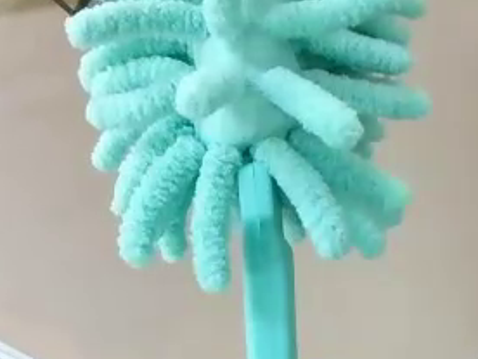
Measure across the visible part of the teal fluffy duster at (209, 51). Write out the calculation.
Real span ≈ 6.1 cm
Endpoints: (85, 53), (408, 50)
Span in the image = √((408 − 85)² + (53 − 50)²) = 323 px
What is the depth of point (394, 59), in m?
0.110
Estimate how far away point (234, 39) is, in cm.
10.1
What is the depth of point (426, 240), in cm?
46.6
